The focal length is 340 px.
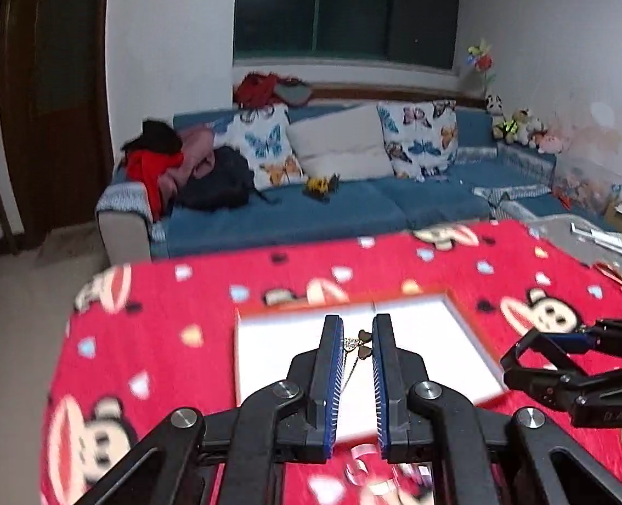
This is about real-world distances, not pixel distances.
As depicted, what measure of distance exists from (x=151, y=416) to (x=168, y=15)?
1.98m

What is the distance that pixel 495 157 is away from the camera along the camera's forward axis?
2.27 metres

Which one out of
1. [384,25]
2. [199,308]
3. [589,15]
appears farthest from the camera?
[384,25]

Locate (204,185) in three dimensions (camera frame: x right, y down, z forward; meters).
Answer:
(-0.502, -0.304, 1.502)

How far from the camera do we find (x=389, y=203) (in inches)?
64.71

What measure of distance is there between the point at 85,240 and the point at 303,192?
1.56 m

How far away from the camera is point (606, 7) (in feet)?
3.43

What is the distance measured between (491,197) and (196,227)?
1.59 meters

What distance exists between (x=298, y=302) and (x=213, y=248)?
834 millimetres

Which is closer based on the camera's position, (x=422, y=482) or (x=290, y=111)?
(x=422, y=482)

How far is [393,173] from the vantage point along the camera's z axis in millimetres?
1949

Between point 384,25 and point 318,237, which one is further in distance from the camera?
point 384,25

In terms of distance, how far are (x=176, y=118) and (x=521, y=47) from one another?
251.2 cm

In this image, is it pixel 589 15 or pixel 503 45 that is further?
pixel 503 45

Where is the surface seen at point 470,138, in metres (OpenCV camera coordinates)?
(1.156, -0.834, 2.169)

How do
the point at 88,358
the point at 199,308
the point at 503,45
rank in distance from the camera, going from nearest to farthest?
the point at 88,358 < the point at 199,308 < the point at 503,45

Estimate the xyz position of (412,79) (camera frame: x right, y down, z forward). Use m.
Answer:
(0.840, -1.499, 2.546)

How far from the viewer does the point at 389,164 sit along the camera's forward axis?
1.93 meters

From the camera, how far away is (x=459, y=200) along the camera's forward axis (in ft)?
5.53

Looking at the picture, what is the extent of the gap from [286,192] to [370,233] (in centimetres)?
55.9

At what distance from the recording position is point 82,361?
394 mm

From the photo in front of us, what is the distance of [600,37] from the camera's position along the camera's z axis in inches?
46.91

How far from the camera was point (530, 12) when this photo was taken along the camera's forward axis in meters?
1.65
